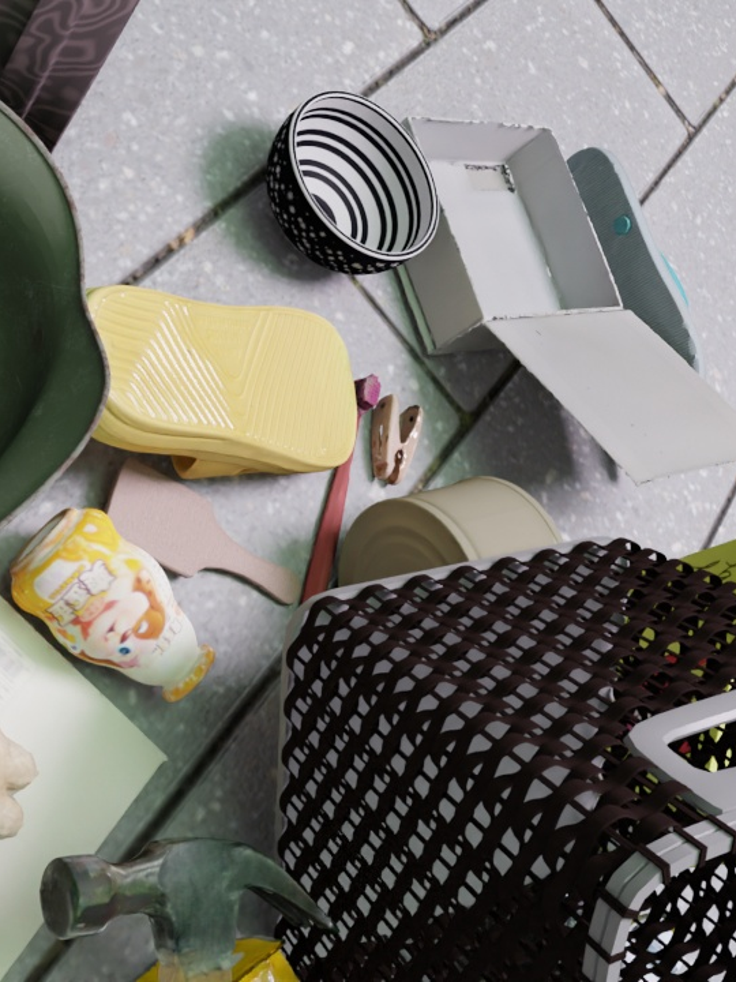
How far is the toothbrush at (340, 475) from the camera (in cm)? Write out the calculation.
Edge pixels: (371, 374), (311, 596)
Actual size across the view ≈ 14.3 cm
Apparent size = √((371 - 311)² + (596 - 374)²) = 230 px
Focal length ≈ 1250 px
Distance from the camera = focal length · actual size / apparent size = 1250 · 14.3 / 230 = 77.7 cm
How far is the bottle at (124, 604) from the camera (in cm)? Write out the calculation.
Edge pixels: (33, 535), (195, 687)
Actual size across the view ≈ 11.2 cm
Apparent size = √((195 - 33)² + (687 - 535)²) = 222 px
Distance from the camera = focal length · actual size / apparent size = 1250 · 11.2 / 222 = 63.1 cm
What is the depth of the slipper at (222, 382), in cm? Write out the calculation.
Edge pixels: (94, 428), (357, 428)
Actual size across the view ≈ 14.7 cm
Apparent size = 357 - 94 = 263 px
Distance from the camera = focal length · actual size / apparent size = 1250 · 14.7 / 263 = 69.9 cm
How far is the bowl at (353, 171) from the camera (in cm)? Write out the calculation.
Edge pixels: (351, 93), (351, 275)
Actual size across the view ≈ 12.0 cm
Apparent size = 275 - 93 = 182 px
Distance from the camera = focal length · actual size / apparent size = 1250 · 12.0 / 182 = 82.4 cm
